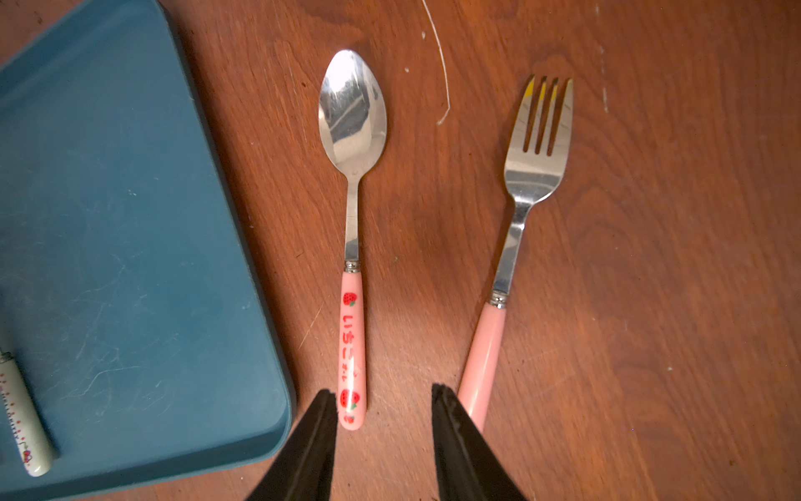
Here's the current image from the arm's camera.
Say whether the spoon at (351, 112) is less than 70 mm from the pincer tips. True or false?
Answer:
False.
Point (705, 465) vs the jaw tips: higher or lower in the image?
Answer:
Lower.
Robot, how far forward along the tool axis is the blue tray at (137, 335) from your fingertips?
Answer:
73 mm.
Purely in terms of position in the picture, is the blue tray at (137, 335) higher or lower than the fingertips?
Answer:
Higher.
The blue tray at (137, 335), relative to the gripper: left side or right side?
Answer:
Left.
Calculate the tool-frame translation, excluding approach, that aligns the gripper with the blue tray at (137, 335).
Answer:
Left 161 mm and down 40 mm.
